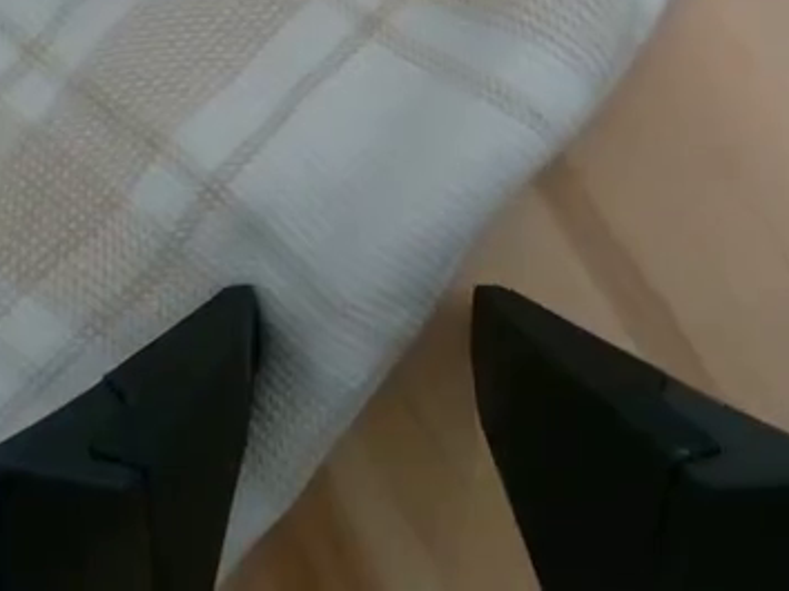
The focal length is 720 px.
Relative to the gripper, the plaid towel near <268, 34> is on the left.
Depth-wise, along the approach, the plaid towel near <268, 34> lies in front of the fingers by 21 millimeters.
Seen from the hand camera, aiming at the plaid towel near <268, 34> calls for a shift up.
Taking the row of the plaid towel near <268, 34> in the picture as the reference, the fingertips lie below it.
